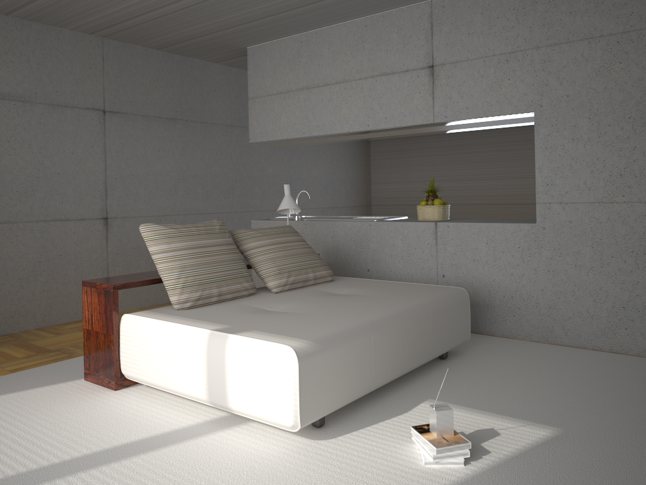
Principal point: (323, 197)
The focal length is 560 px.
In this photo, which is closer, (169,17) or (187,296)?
(187,296)

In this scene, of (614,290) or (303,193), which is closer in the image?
(614,290)

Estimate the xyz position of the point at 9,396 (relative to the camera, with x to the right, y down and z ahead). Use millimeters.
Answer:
(-2082, 1319, 3699)

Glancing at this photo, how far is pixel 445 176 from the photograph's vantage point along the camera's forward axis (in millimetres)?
9706

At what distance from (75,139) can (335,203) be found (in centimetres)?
477

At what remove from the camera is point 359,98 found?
19.2ft

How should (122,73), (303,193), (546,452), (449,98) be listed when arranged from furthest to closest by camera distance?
(303,193)
(122,73)
(449,98)
(546,452)

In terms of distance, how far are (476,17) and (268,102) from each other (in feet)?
8.71

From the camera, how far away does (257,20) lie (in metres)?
5.85

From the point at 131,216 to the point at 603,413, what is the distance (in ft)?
17.2

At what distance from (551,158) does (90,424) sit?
155 inches

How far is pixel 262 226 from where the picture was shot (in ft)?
22.2

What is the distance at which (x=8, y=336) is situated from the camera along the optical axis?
17.6 ft

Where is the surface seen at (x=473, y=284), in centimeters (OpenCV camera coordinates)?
(138, 79, 512)

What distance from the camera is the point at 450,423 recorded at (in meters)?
2.72

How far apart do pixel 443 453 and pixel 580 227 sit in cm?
265

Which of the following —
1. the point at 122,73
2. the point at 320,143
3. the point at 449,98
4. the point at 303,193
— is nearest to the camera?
the point at 449,98

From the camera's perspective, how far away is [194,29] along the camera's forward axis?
20.1 feet

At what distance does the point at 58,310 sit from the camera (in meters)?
5.89

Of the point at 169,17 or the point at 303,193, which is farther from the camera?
the point at 303,193

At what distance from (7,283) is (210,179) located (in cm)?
281

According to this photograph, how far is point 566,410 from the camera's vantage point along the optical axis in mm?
3268

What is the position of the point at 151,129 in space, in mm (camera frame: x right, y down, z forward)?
(-2102, -831, 6819)
